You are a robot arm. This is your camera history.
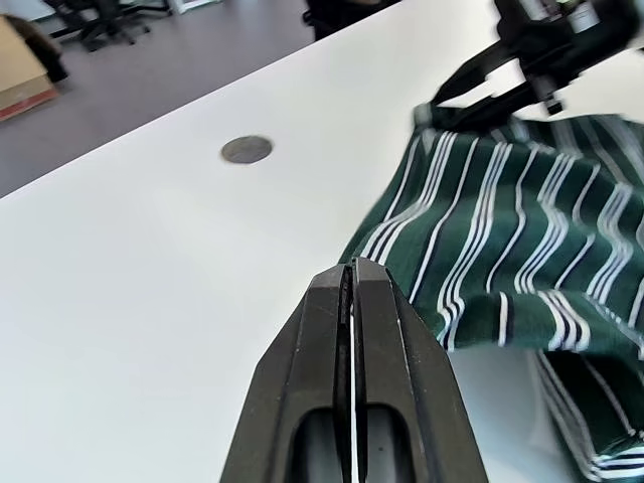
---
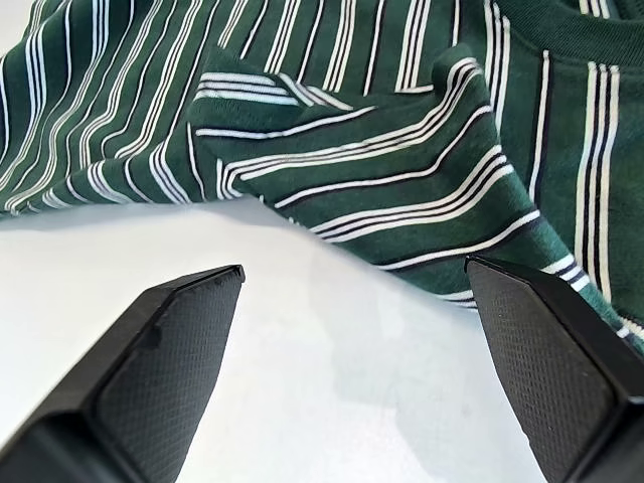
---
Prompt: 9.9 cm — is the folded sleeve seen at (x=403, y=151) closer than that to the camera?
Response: no

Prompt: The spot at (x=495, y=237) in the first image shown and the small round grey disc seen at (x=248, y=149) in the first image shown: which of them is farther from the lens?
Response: the small round grey disc seen at (x=248, y=149) in the first image shown

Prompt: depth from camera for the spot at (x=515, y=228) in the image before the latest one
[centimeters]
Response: about 18.9 cm

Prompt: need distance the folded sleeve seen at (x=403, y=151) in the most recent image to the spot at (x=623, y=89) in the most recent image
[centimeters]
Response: about 8.8 cm

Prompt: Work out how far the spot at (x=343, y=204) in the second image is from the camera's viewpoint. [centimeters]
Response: about 13.7 cm

